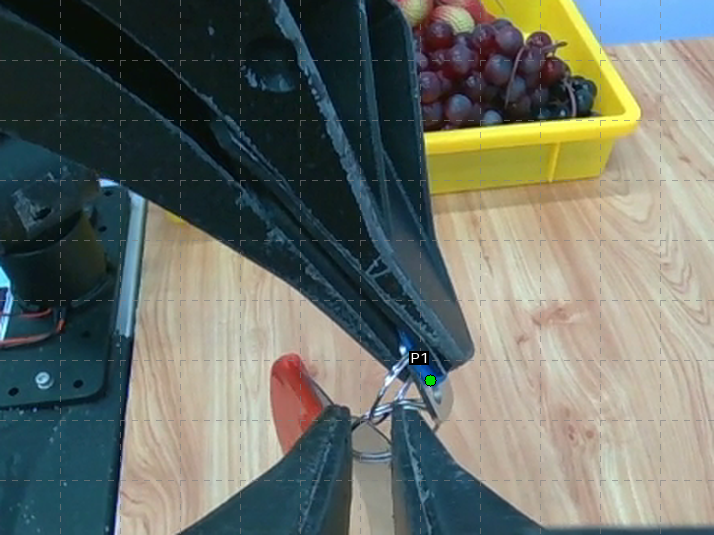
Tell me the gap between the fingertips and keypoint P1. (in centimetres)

2.0 centimeters.

